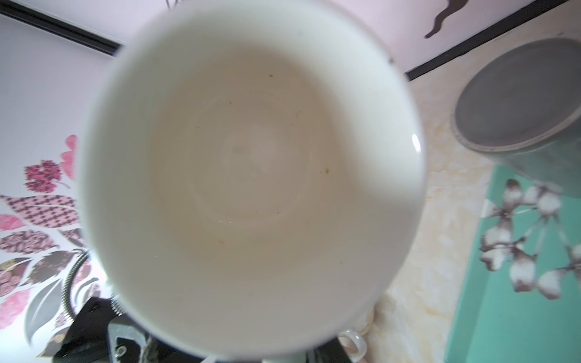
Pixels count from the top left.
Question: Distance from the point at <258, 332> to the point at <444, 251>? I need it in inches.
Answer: 11.6 in

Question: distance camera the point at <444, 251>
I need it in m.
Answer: 0.259 m

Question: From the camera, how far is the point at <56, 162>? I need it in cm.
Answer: 56.2 cm

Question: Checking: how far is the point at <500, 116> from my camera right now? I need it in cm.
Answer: 14.4 cm

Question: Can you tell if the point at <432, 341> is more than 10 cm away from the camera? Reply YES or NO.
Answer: YES

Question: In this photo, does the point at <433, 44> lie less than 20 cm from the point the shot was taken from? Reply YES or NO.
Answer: NO

